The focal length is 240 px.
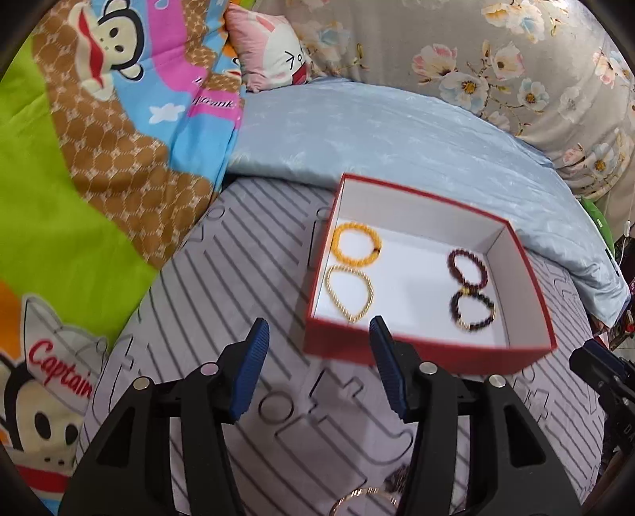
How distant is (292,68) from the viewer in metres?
0.662

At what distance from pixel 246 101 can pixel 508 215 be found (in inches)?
25.65

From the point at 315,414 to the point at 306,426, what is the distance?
0.037 ft

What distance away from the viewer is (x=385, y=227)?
0.972ft

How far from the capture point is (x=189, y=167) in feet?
0.975

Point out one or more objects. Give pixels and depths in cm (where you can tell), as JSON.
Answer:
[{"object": "red box", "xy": [463, 359], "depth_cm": 14.6}, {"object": "orange bead bracelet", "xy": [356, 248]}]

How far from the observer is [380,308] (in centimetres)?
22.1

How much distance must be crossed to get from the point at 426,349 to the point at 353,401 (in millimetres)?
70

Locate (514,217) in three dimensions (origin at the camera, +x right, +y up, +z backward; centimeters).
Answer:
(32.9, 6.7, -30.5)

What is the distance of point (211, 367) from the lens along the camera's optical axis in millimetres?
73

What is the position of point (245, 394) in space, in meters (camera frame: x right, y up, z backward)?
(-0.026, -0.049, -0.075)

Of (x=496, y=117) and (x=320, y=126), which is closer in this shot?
(x=320, y=126)

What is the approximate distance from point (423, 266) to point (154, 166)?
1.190 feet

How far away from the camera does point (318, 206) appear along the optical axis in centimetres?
31.2

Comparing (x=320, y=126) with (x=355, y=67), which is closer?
(x=320, y=126)

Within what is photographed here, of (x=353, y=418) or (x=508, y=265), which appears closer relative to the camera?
(x=353, y=418)

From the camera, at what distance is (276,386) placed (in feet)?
0.545

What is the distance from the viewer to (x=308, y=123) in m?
0.432
